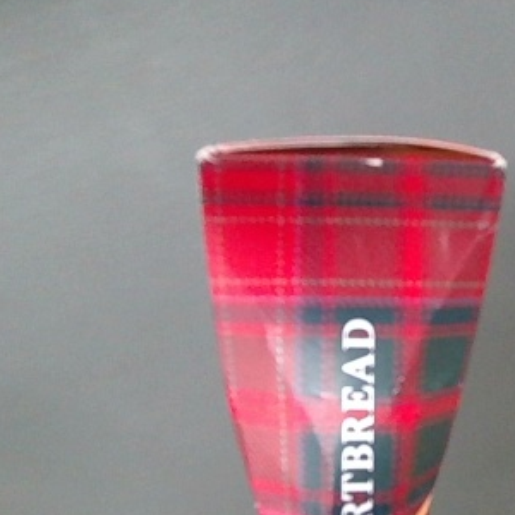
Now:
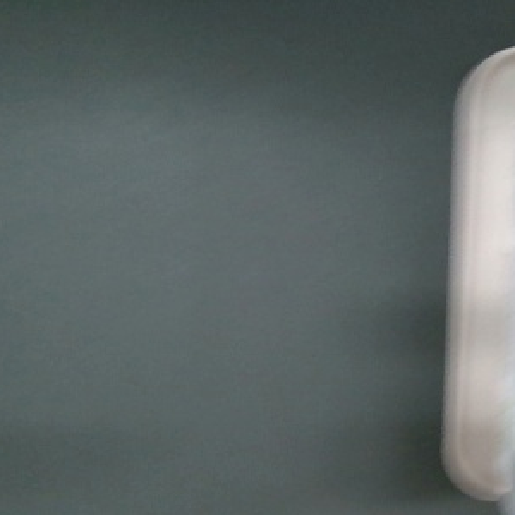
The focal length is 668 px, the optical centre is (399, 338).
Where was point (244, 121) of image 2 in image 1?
out of view
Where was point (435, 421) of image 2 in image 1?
out of view
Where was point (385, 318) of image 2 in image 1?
out of view
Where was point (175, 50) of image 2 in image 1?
out of view
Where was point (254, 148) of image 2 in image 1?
out of view
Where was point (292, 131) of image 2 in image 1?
out of view
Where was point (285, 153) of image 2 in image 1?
out of view
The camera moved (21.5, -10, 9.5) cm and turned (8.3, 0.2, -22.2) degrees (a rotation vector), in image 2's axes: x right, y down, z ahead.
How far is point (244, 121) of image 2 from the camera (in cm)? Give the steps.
Same point in image 1: out of view, so can't triangulate
Depth ≈ 37.2 cm
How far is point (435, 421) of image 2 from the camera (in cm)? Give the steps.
Same point in image 1: out of view, so can't triangulate
Depth ≈ 41.2 cm
